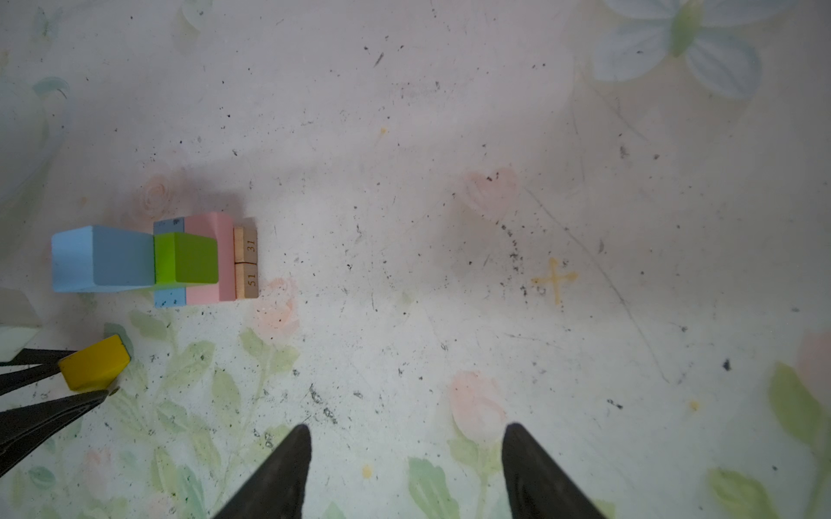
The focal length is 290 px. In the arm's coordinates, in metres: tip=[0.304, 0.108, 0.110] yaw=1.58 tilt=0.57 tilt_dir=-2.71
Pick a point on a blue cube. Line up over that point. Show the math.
Blue cube: at (102, 258)
Where the gripper would land: (443, 363)
Offset right in the image ≈ -0.165 m
Offset up in the image ≈ 0.062 m
Image right, in the arm's axes = (cos(yaw), sin(yaw)) = (cos(1.58), sin(1.58)) = (-0.009, 1.000)
Image up, in the arm's axes = (-sin(yaw), cos(yaw)) = (-1.000, -0.009)
Move = offset right × image right + offset up × image up = -0.165 × (-0.009, 1.000) + 0.062 × (-1.000, -0.009) = (-0.061, -0.166) m
New position = tip + move = (0.304, 0.108) + (-0.061, -0.166) = (0.243, -0.058) m
Distance to move = √((-0.061)² + (-0.166)²) = 0.177 m
Lined up already (within 0.02 m)? 0.177 ≥ 0.02, so no
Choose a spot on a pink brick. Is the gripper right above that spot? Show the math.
Pink brick: at (211, 224)
Where the gripper would land: (443, 363)
Offset right in the image ≈ -0.157 m
Offset up in the image ≈ 0.088 m
Image right, in the arm's axes = (cos(yaw), sin(yaw)) = (cos(1.58), sin(1.58)) = (-0.009, 1.000)
Image up, in the arm's axes = (-sin(yaw), cos(yaw)) = (-1.000, -0.009)
Move = offset right × image right + offset up × image up = -0.157 × (-0.009, 1.000) + 0.088 × (-1.000, -0.009) = (-0.087, -0.158) m
New position = tip + move = (0.304, 0.108) + (-0.087, -0.158) = (0.217, -0.050) m
Distance to move = √((-0.087)² + (-0.158)²) = 0.180 m
Lined up (within 0.02 m)? 0.180 ≥ 0.02, so no
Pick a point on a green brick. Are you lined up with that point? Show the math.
Green brick: at (186, 253)
Where the gripper would land: (443, 363)
Offset right in the image ≈ -0.151 m
Offset up in the image ≈ 0.067 m
Image right, in the arm's axes = (cos(yaw), sin(yaw)) = (cos(1.58), sin(1.58)) = (-0.009, 1.000)
Image up, in the arm's axes = (-sin(yaw), cos(yaw)) = (-1.000, -0.009)
Move = offset right × image right + offset up × image up = -0.151 × (-0.009, 1.000) + 0.067 × (-1.000, -0.009) = (-0.066, -0.152) m
New position = tip + move = (0.304, 0.108) + (-0.066, -0.152) = (0.238, -0.044) m
Distance to move = √((-0.066)² + (-0.152)²) = 0.166 m
Lined up (within 0.02 m)? 0.166 ≥ 0.02, so no
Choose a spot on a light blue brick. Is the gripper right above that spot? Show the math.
Light blue brick: at (165, 298)
Where the gripper would land: (443, 363)
Offset right in the image ≈ -0.196 m
Offset up in the image ≈ 0.041 m
Image right, in the arm's axes = (cos(yaw), sin(yaw)) = (cos(1.58), sin(1.58)) = (-0.009, 1.000)
Image up, in the arm's axes = (-sin(yaw), cos(yaw)) = (-1.000, -0.009)
Move = offset right × image right + offset up × image up = -0.196 × (-0.009, 1.000) + 0.041 × (-1.000, -0.009) = (-0.039, -0.196) m
New position = tip + move = (0.304, 0.108) + (-0.039, -0.196) = (0.265, -0.088) m
Distance to move = √((-0.039)² + (-0.196)²) = 0.200 m
Lined up (within 0.02 m)? 0.200 ≥ 0.02, so no
